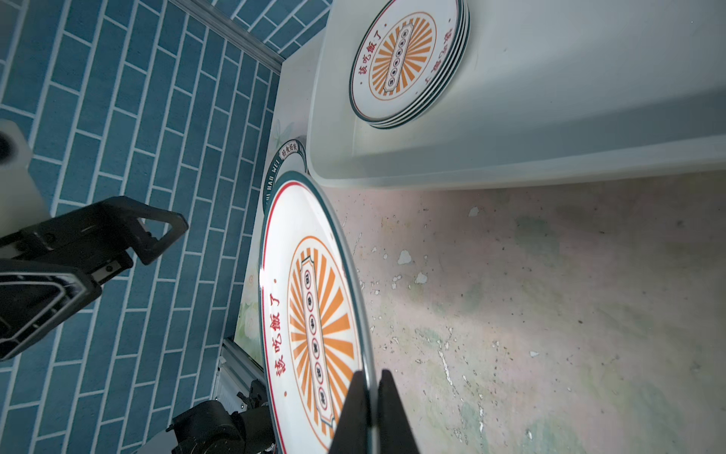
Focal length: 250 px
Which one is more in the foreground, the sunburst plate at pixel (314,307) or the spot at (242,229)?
Of the sunburst plate at pixel (314,307) and the spot at (242,229), the camera is closer to the sunburst plate at pixel (314,307).

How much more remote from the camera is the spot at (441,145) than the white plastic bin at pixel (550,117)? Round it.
The range offset of the spot at (441,145) beyond the white plastic bin at pixel (550,117) is 3 inches.

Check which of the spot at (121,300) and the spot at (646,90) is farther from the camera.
Comparing the spot at (646,90) and the spot at (121,300), the more distant object is the spot at (121,300).

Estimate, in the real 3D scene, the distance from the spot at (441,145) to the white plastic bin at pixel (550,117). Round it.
The actual distance between the spot at (441,145) and the white plastic bin at pixel (550,117) is close to 4 inches.

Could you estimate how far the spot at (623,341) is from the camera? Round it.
The picture puts the spot at (623,341) at a depth of 7 inches.

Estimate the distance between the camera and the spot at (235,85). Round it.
In camera coordinates, the spot at (235,85) has a depth of 26 inches.

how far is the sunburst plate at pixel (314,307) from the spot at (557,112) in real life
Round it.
From the spot at (557,112) to the sunburst plate at pixel (314,307) it is 10 inches.

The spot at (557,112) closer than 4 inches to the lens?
No.

